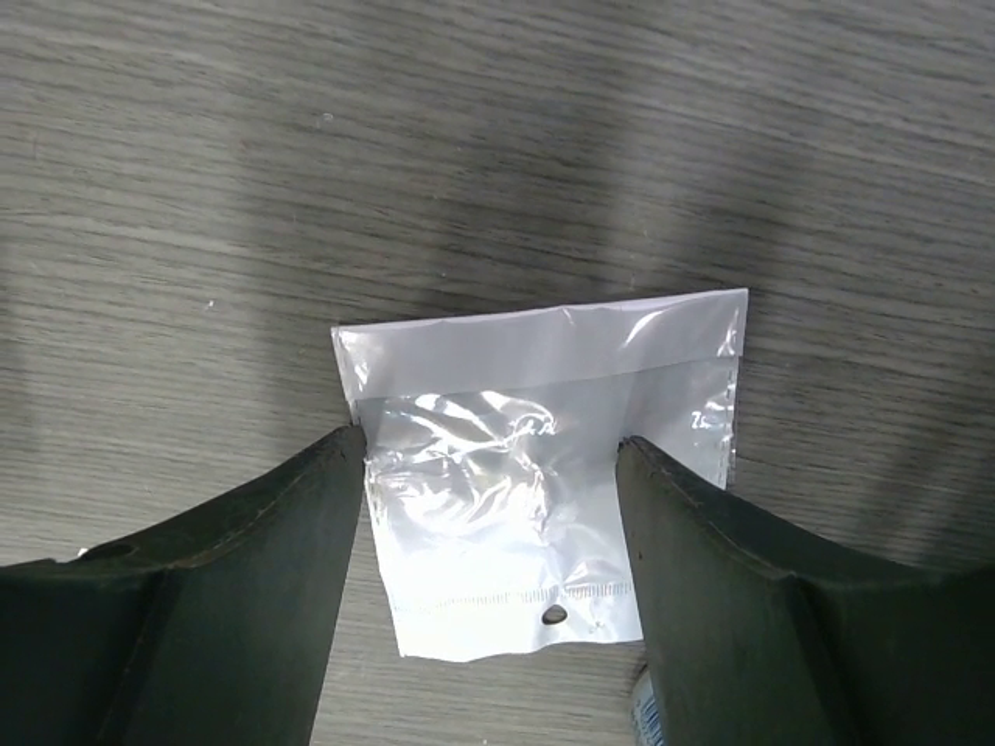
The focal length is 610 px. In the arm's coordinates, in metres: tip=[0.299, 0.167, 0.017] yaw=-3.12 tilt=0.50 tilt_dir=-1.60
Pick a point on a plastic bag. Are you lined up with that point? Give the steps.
Plastic bag: at (495, 418)
Where the gripper would land: (488, 442)
Gap right in the image ≈ 0.001 m
Gap up in the image ≈ 0.007 m
Image right, in the arm's axes = (cos(yaw), sin(yaw)) = (cos(-3.12), sin(-3.12)) = (-1.000, -0.022)
Image up, in the arm's axes = (-sin(yaw), cos(yaw)) = (0.022, -1.000)
Move = gap right × image right + gap up × image up = 0.001 × (-1.000, -0.022) + 0.007 × (0.022, -1.000) = (-0.001, -0.007) m
Target = tip + move = (0.299, 0.167) + (-0.001, -0.007) = (0.298, 0.160) m
Length of the move = √((-0.001)² + (-0.007)²) = 0.007 m
Lined up (within 0.02 m)? 0.007 < 0.02, so yes
